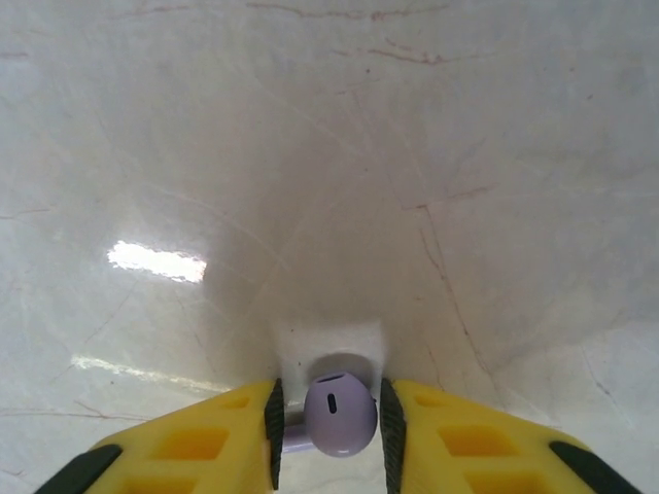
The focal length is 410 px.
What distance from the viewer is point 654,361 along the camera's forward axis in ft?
0.275

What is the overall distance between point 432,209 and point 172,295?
0.178 ft

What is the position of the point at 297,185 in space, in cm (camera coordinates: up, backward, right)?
(1.1, -7.1, -0.5)

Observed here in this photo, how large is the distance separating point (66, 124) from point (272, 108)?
0.036 m

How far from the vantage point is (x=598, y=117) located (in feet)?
0.208

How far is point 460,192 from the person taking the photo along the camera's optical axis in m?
0.070

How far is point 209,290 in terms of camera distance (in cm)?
8.2

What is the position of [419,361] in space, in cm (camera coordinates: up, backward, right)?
(-2.4, -8.7, 2.0)

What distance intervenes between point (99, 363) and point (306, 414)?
4.9 cm

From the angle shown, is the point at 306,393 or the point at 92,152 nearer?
the point at 92,152

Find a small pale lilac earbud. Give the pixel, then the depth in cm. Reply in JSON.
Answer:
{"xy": [338, 414], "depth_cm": 8.4}

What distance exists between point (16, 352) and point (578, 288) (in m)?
0.121

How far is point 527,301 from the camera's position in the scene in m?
0.079

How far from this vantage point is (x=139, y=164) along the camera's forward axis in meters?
0.071

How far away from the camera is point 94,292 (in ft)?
0.274

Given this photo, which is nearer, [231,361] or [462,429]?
[462,429]

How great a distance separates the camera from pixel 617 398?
89 millimetres
